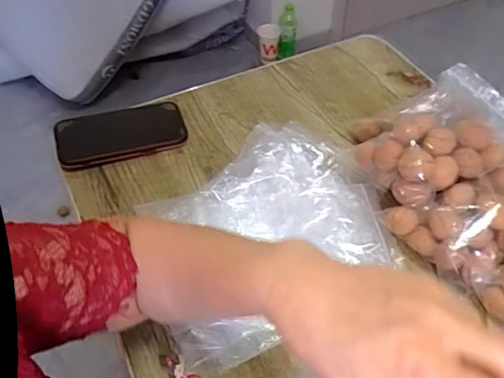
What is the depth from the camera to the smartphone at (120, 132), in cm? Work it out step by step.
Opposite edges: (55, 147), (185, 124)
Actual size across the line of sight ≈ 17.3 cm
Apparent size = √((185 - 55)² + (147 - 124)²) = 132 px
Focal length ≈ 480 px
Depth = focal length × actual size / apparent size = 480 × 17.3 / 132 = 62.9 cm
